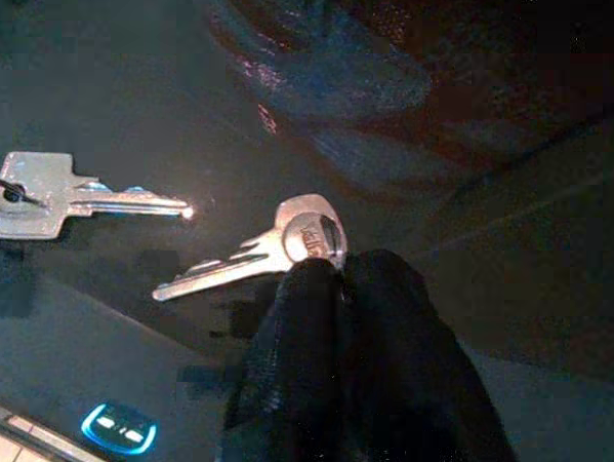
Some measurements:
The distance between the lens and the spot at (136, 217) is 0.122 m.
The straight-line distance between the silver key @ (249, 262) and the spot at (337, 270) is 0.026 m.
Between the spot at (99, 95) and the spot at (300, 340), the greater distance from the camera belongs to the spot at (99, 95).
